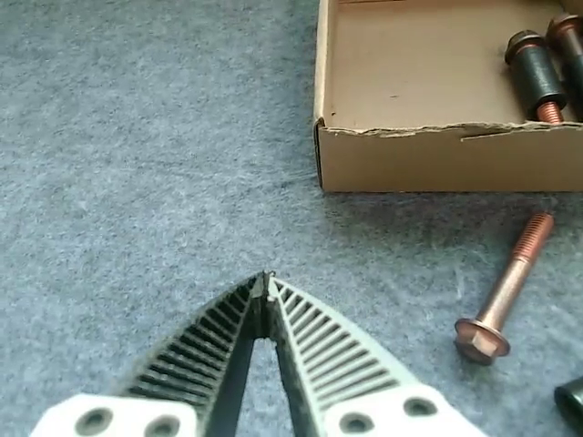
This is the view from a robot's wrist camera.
Let me know the depth of the carpet near (138, 137). -> 239 mm
Estimate how far from the lens the cardboard box near (428, 162) is. -> 174 mm
Can you measure point (281, 321) to the carpet near (138, 137)? -> 173 mm
